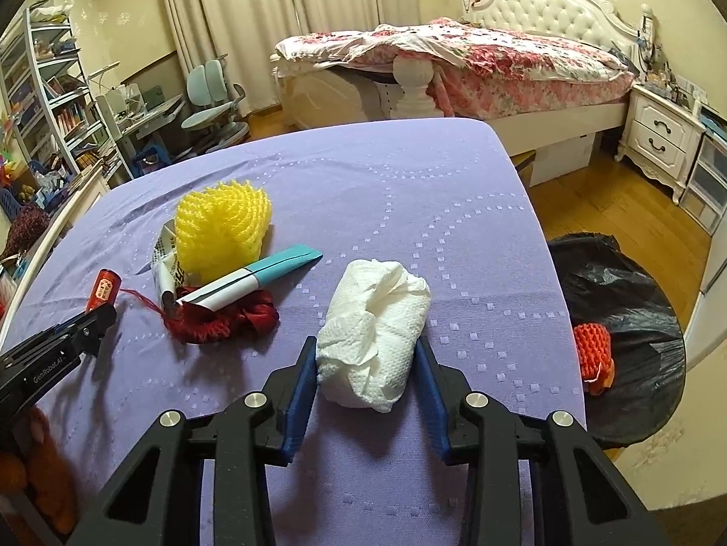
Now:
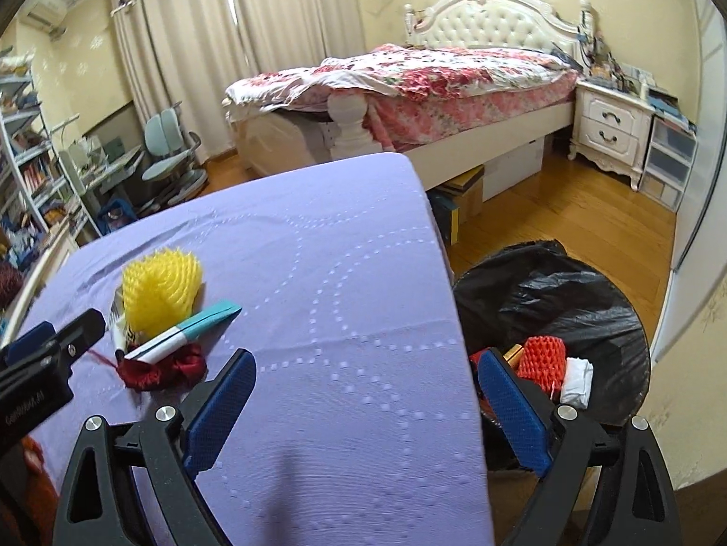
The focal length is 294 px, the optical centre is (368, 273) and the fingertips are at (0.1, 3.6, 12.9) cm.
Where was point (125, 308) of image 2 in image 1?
[177, 244]
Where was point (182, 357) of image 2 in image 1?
[250, 305]
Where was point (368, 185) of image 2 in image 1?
[457, 146]
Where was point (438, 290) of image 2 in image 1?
[545, 260]
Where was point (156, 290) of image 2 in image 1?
[223, 224]
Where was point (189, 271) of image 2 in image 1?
[261, 208]
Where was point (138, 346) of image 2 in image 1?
[194, 288]
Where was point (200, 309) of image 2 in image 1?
[270, 253]
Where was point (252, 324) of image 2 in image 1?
[336, 273]
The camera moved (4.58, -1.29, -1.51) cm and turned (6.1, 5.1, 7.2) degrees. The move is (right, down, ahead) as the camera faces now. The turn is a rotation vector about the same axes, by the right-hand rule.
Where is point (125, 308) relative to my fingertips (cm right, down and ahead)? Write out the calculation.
Match in image 1: (177, 244)
Lens distortion: too large to triangulate
Depth ≈ 15.7 cm
Right of the camera ≈ -17.6 cm
Down from the camera ≈ 2.5 cm
From the fingertips = (right, down, depth) - fingertips = (-17.6, 2.5, 15.7) - (0.1, 3.6, 12.9) = (-17.7, -1.1, 2.8) cm
Would the fingertips close on that exact spot? no
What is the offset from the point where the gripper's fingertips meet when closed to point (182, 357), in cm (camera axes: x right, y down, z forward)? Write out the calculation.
Match in image 1: (250, 305)
Lens distortion: too large to triangulate
Depth ≈ 15.4 cm
Right of the camera ≈ -11.8 cm
Down from the camera ≈ 5.4 cm
From the fingertips = (right, down, depth) - fingertips = (-11.8, 5.4, 15.4) - (0.1, 3.6, 12.9) = (-11.9, 1.8, 2.5) cm
Would the fingertips close on that exact spot? no
